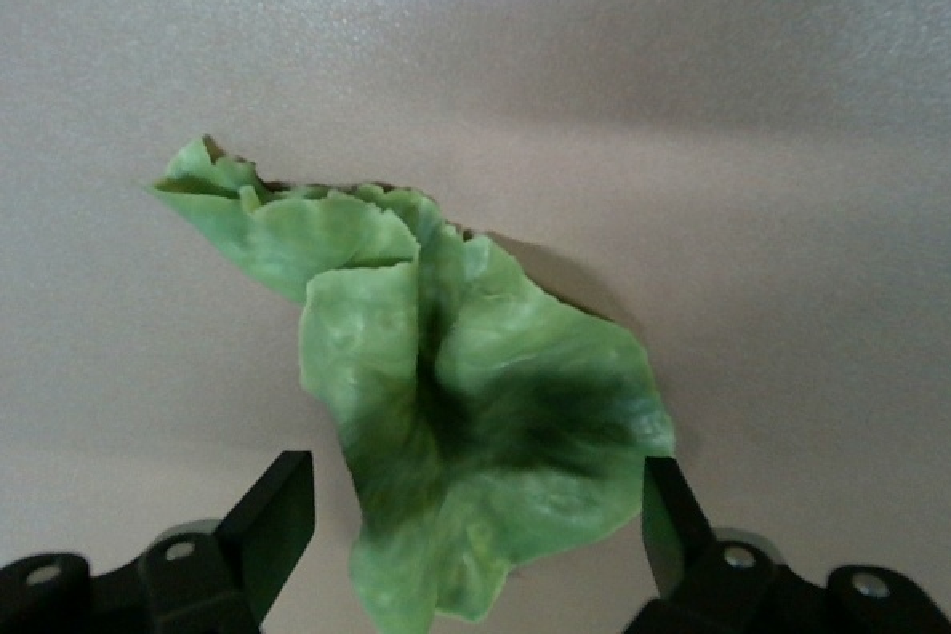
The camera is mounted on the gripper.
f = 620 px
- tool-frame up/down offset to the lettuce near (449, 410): 26 mm up
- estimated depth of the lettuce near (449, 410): 150 mm
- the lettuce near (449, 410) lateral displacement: 6 mm left
